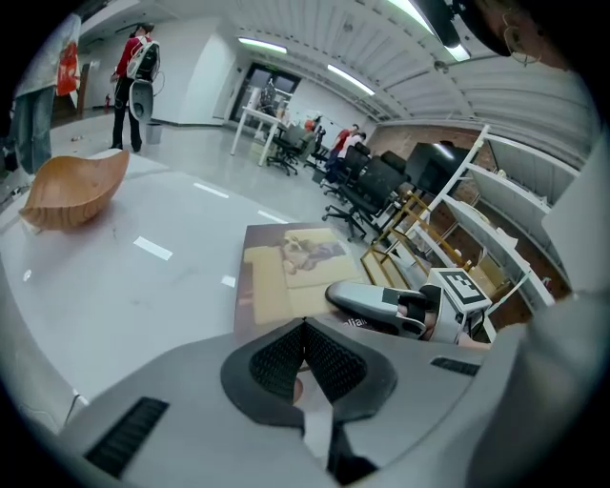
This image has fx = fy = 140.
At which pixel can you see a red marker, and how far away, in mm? can't see any red marker
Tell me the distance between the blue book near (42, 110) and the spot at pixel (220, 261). not in view
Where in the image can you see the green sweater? not in view
